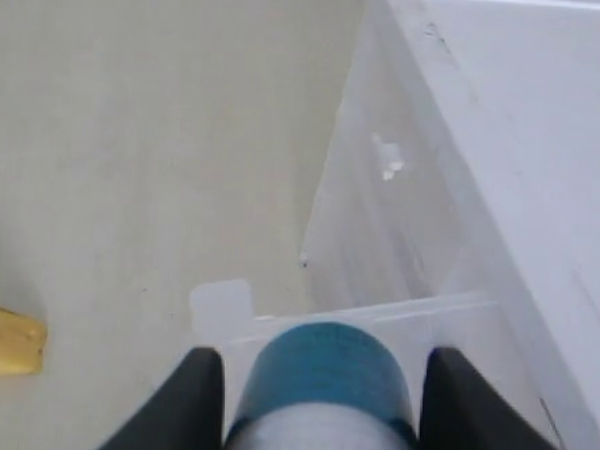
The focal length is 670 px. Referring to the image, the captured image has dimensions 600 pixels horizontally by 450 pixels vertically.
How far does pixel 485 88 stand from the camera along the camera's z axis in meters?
0.291

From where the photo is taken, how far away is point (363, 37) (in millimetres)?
378

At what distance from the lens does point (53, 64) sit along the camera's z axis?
0.639 m

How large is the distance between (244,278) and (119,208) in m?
0.115

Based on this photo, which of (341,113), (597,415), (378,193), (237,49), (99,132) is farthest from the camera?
(237,49)

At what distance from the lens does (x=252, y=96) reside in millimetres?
659

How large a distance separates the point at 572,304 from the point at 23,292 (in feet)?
1.214

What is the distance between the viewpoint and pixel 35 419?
398 mm

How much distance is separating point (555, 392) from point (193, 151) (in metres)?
0.448

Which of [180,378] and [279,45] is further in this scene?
[279,45]

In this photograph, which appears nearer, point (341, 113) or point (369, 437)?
point (369, 437)

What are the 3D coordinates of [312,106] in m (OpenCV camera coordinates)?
(0.012, -0.119, 0.667)

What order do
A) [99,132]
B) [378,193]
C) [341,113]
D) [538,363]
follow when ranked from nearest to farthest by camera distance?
[538,363] < [378,193] < [341,113] < [99,132]

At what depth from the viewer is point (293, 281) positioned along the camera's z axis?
19.79 inches

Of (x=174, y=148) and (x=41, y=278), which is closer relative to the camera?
(x=41, y=278)

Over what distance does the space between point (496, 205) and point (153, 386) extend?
0.890 ft

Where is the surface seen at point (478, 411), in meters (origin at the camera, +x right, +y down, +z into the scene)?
(0.025, 0.026, 0.093)

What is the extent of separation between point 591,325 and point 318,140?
0.451 metres

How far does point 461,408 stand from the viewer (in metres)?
0.094

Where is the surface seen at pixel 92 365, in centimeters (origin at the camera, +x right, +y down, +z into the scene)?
(-12.9, 8.8, 42.7)

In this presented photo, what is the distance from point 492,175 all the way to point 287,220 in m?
0.313

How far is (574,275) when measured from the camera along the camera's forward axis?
21.3 cm

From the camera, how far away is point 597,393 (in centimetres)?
17.9
